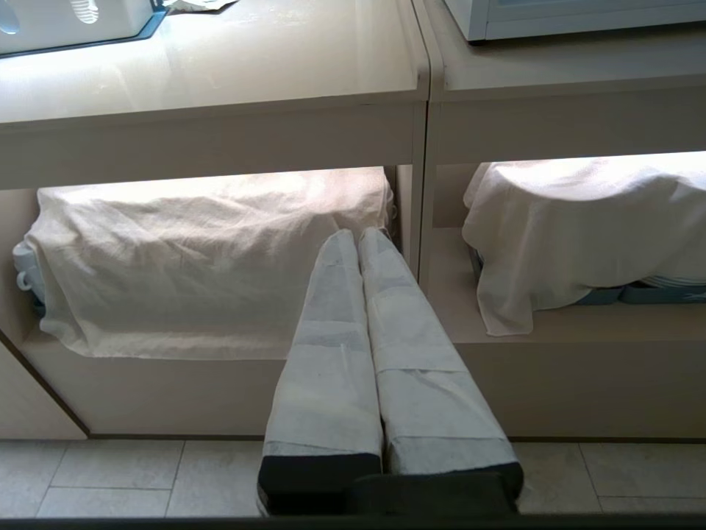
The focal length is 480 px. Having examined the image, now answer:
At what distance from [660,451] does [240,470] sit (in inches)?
38.75

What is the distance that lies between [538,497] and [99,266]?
1.063m

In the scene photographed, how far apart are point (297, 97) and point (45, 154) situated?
1.160ft

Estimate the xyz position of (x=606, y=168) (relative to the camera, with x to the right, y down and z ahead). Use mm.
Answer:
(427, -162, 840)

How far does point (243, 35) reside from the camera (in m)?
0.759

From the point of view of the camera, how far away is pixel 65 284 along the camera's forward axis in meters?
0.915

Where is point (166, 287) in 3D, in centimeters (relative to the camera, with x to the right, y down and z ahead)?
(-36.8, 4.4, 91.3)

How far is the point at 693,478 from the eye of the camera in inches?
43.19

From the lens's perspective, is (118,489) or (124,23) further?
(118,489)

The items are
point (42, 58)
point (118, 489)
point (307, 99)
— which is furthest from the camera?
point (118, 489)

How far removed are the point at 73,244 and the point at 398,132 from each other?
0.691 meters

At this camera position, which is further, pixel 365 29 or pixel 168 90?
pixel 365 29

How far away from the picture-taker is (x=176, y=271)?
898mm

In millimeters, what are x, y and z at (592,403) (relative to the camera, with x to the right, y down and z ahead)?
(503, 294, 1039)

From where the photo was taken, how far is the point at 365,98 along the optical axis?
1.852 ft

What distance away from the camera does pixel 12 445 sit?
119.8cm

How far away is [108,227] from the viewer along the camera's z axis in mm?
913

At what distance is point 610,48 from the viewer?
1.981ft

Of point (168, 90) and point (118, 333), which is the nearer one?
point (168, 90)

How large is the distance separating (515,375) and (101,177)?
0.824m

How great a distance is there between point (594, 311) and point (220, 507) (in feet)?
2.994

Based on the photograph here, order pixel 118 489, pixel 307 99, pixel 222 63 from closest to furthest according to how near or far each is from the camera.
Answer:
pixel 307 99 → pixel 222 63 → pixel 118 489

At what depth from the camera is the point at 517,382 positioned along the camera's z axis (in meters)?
0.987
